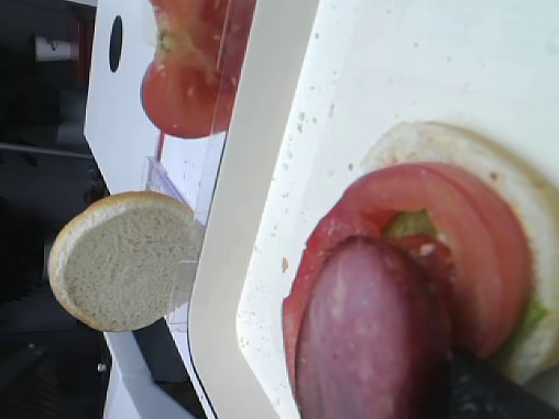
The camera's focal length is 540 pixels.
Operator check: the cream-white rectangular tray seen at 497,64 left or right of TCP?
right

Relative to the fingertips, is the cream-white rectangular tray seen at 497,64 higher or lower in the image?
higher

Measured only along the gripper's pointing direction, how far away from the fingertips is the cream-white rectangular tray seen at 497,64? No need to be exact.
5cm

